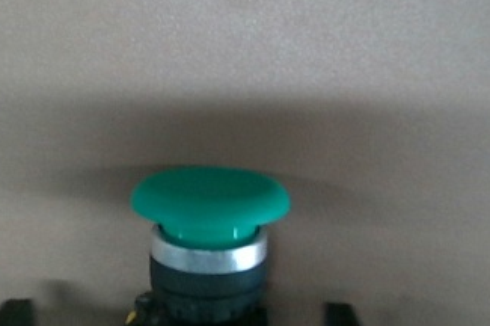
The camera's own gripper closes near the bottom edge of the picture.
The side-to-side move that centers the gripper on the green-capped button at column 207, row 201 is 0.3 inches right.
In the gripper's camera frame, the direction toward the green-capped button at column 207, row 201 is up.
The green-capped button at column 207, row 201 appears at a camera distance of 5.4 inches.
